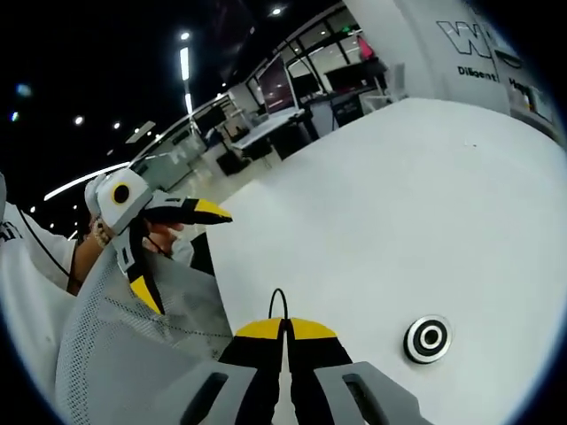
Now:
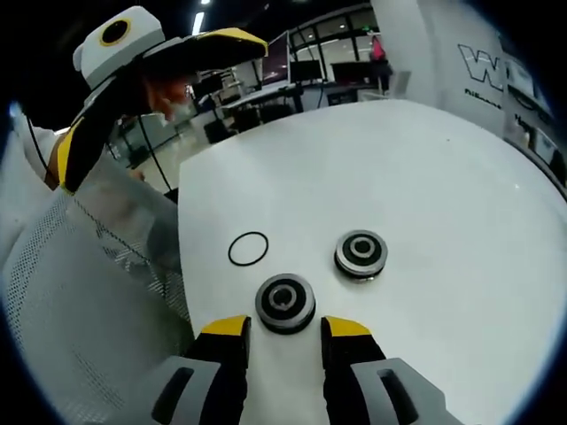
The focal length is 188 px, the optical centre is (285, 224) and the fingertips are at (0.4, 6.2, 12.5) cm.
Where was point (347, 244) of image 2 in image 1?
[417, 336]
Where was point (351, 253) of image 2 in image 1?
[421, 346]
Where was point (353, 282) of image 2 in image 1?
[422, 365]
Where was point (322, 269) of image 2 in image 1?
[391, 356]
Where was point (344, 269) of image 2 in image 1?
[414, 358]
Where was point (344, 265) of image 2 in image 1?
[414, 355]
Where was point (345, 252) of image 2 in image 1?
[416, 344]
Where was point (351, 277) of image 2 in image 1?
[420, 363]
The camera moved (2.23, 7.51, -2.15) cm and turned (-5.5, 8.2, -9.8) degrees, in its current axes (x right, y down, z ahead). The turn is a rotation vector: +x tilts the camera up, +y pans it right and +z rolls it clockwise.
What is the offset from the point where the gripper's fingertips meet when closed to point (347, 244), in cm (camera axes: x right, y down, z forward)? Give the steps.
Same point in image 1: (417, 336)
Lens distortion: too large to triangulate
Depth by eye ≈ 14.2 cm
Right of the camera ≈ 4.9 cm
Down from the camera ≈ 1.6 cm
From the fingertips = (right, down, depth) - fingertips = (4.9, 1.6, 14.2) - (0.4, 6.2, 12.5) = (4.5, -4.6, 1.7) cm
Between the fingers? no
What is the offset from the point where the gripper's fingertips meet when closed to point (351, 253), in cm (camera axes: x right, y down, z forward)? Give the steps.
Same point in image 1: (421, 346)
Lens distortion: too large to triangulate
Depth by eye ≈ 13.4 cm
Right of the camera ≈ 4.9 cm
Down from the camera ≈ 2.2 cm
From the fingertips = (right, down, depth) - fingertips = (4.9, 2.2, 13.4) - (0.4, 6.2, 12.5) = (4.5, -4.0, 0.9) cm
Between the fingers? no
